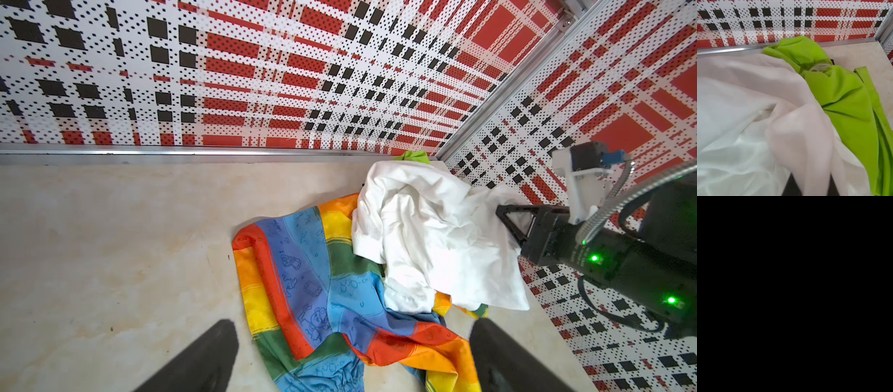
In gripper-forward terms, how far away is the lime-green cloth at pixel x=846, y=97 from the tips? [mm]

~114 mm

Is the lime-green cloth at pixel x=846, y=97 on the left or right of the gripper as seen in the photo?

right

